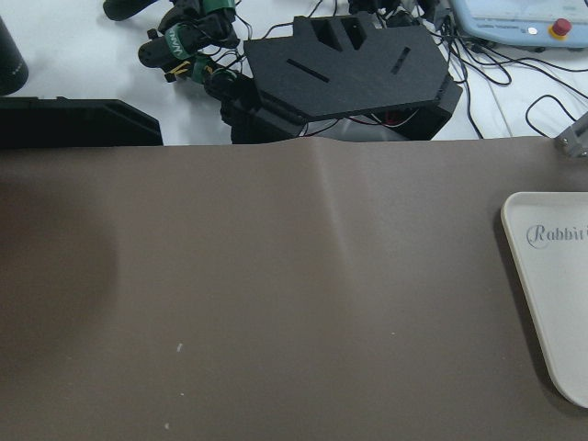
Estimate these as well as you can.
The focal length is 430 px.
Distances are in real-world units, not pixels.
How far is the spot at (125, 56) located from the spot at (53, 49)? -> 3.8 in
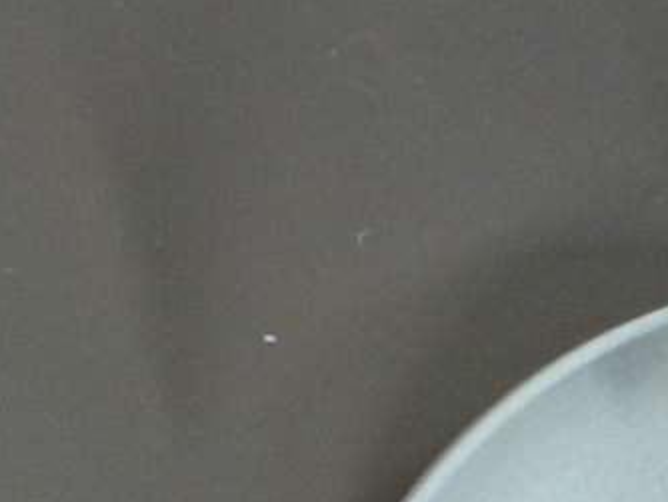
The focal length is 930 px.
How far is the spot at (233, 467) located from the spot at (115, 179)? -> 2.6 in
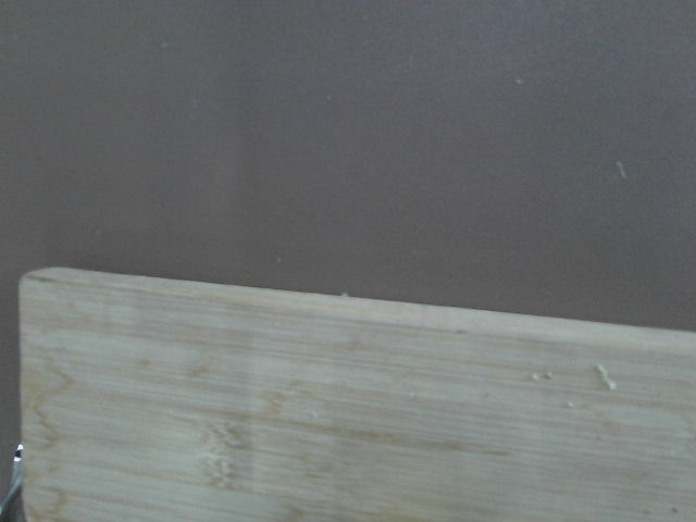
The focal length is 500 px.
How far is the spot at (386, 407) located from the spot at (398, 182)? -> 2.8 in
